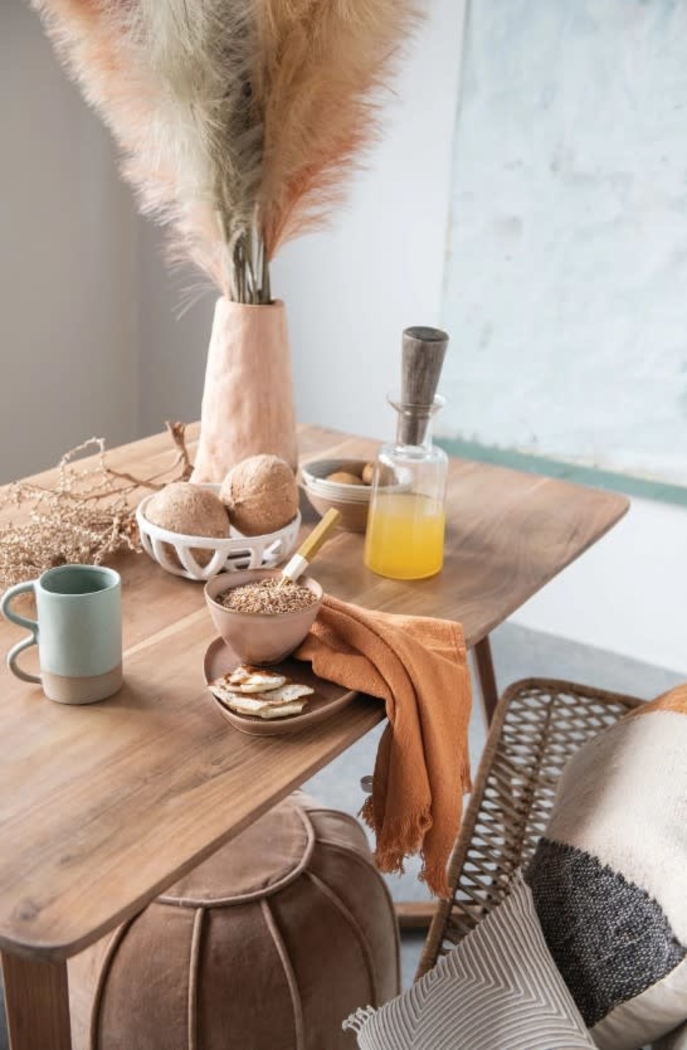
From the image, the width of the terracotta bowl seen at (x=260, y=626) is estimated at 0.10 m.
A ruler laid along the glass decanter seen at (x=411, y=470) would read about 0.28 m.
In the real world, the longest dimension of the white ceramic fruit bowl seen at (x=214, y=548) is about 0.16 m.
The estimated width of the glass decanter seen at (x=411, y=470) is 0.08 m.
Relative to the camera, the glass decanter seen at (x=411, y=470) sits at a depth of 1.86 m.
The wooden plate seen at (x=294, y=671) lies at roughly 1.63 m from the camera.
